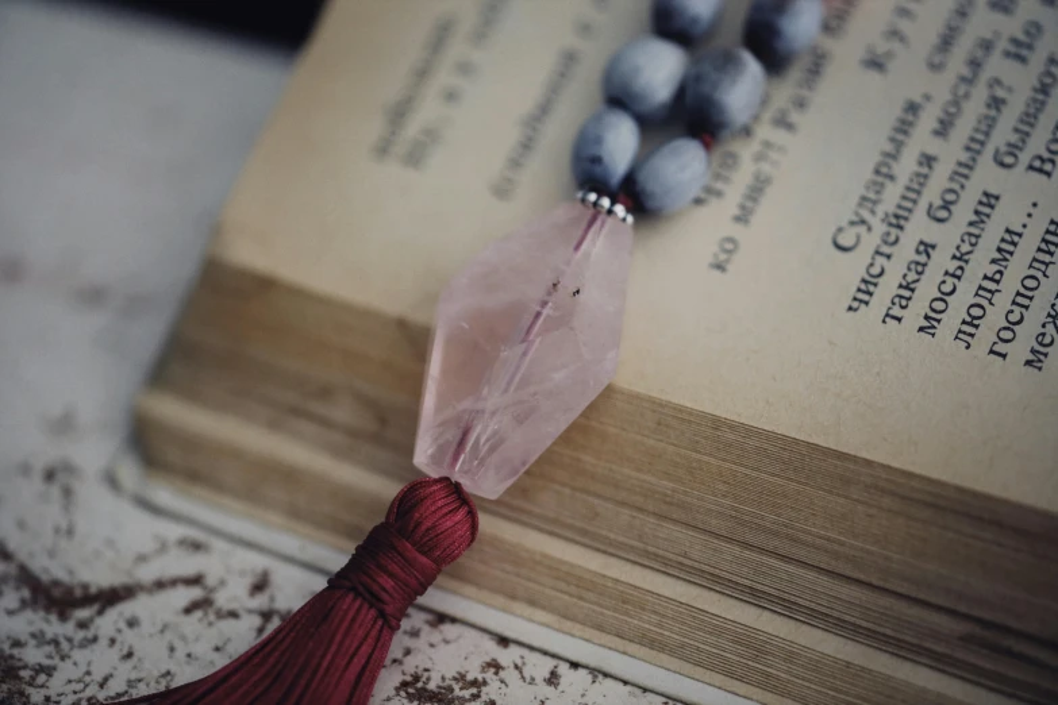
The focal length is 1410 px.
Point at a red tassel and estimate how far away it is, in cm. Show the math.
Pixel: (347, 611)
Edge pixels: (123, 702), (472, 503)
Size in the image = sqrt((472 - 123)^2 + (702 - 503)^2) = 402 px
Real size ≈ 4.1 cm
Distance from the camera = focal length * real size / size in the image = 1410 * 4.1 / 402 = 14.4 cm
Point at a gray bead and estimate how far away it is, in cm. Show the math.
Pixel: (723, 92)
Edge pixels: (697, 135), (747, 51)
Size in the image = sqrt((747 - 697)^2 + (135 - 51)^2) = 98 px
Real size ≈ 1.1 cm
Distance from the camera = focal length * real size / size in the image = 1410 * 1.1 / 98 = 15.8 cm
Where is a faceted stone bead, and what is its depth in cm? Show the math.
Pixel: (523, 346)
Edge pixels: (447, 476), (599, 214)
Size in the image = sqrt((599 - 447)^2 + (476 - 214)^2) = 303 px
Real size ≈ 3.2 cm
Distance from the camera = focal length * real size / size in the image = 1410 * 3.2 / 303 = 14.9 cm
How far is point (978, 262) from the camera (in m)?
0.155
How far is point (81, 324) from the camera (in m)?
0.186
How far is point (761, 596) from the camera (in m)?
0.151
